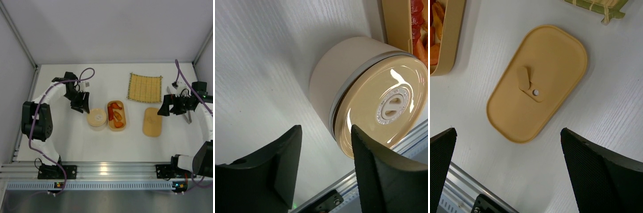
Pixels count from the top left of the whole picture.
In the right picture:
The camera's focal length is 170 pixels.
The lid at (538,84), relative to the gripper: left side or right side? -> right
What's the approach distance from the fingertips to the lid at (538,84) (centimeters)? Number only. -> 11.6
